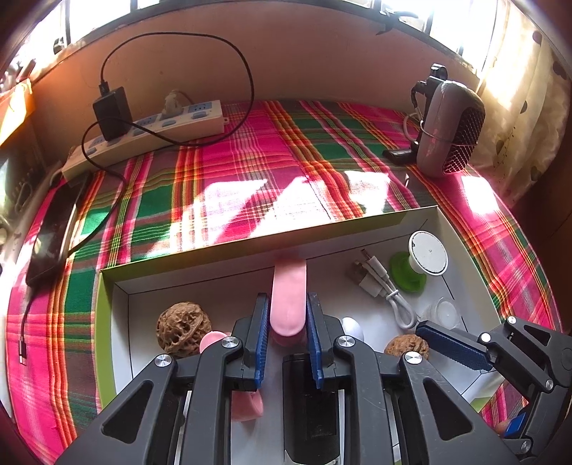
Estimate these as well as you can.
sensor-to-pink-and-green plaid cloth at (250, 171) distance	20.5 centimeters
sensor-to-power strip at (141, 134) distance	20.7 centimeters
sensor-to-pink flat strip at (289, 293) distance	11.1 centimeters
sensor-to-spot at pixel (350, 127) distance	28.8 centimeters
sensor-to-spot at pixel (383, 90) distance	34.9 centimeters
sensor-to-spot at pixel (133, 114) distance	26.6 centimeters
the spot at pixel (372, 325) z-depth	12.6 centimeters
